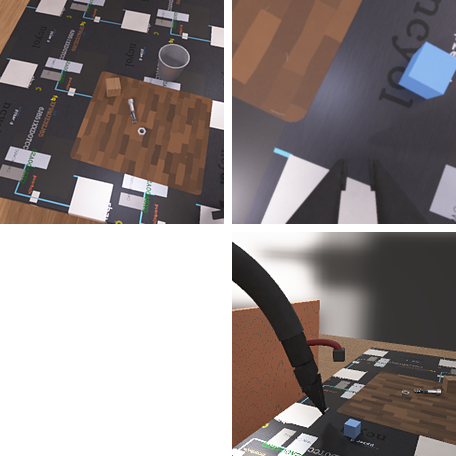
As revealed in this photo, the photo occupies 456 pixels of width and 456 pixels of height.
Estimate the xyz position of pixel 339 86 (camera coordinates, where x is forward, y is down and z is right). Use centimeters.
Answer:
(13.5, -1.9, -0.3)

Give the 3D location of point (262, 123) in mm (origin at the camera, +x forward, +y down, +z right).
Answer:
(136, 8, -59)

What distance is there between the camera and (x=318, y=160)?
0.133 m

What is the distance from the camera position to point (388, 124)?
13.2 centimetres

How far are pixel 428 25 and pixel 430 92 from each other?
57 mm

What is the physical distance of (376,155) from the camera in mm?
131

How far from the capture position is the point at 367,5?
0.137 metres

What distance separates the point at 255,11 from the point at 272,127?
0.087 m

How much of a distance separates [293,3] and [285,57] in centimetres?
4.1

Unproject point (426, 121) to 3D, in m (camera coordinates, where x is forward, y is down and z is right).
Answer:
(0.130, 0.007, 0.062)

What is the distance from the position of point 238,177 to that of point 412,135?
0.422 feet

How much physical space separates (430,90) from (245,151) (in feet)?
0.440

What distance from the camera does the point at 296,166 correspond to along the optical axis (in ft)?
0.438

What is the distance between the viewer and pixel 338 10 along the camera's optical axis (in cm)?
13.7

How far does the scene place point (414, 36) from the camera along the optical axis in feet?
0.439

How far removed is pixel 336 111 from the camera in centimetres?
13.4

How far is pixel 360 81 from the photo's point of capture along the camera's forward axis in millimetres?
134
